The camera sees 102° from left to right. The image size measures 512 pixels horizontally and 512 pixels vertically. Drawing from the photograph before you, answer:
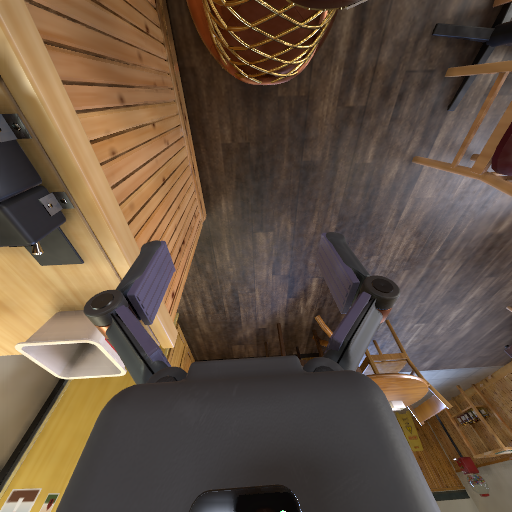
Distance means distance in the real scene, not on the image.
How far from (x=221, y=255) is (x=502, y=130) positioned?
5.075 ft

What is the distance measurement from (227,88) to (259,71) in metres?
0.24

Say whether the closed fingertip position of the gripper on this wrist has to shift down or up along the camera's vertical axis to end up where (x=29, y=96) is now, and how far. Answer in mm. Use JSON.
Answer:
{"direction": "up", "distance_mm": 209}

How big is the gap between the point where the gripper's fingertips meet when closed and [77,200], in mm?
393

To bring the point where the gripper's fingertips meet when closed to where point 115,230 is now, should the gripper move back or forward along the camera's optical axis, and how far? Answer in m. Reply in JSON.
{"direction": "forward", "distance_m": 0.277}

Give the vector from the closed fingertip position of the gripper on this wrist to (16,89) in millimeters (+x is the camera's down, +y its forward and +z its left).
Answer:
(-214, 134, 305)

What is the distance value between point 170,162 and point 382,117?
1.11 metres

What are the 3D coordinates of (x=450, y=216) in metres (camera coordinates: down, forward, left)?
(-0.287, 1.500, -1.411)

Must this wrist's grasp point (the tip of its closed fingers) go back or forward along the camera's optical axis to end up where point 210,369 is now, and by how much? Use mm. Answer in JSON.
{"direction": "back", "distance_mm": 78}

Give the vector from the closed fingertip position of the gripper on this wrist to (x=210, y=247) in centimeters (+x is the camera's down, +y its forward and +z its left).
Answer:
(-6.1, 142.3, 33.6)

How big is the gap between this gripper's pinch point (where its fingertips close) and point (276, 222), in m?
1.35

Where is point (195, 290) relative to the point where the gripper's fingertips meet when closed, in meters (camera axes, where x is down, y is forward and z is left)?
(0.310, 1.702, 0.531)

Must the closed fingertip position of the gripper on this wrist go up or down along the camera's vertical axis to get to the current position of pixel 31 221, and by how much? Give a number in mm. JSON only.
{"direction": "up", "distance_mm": 50}

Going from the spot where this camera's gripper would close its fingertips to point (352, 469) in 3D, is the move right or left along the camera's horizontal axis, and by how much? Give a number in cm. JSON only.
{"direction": "right", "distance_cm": 2.5}

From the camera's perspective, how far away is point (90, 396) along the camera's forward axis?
1.47 m

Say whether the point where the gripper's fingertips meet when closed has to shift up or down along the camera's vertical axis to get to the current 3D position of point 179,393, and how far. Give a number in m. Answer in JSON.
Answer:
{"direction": "down", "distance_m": 0.036}

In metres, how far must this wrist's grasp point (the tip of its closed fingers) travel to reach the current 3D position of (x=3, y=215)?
0.38

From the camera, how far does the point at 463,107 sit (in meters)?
1.09

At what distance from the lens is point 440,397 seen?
1.68m

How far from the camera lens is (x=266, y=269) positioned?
1727 millimetres
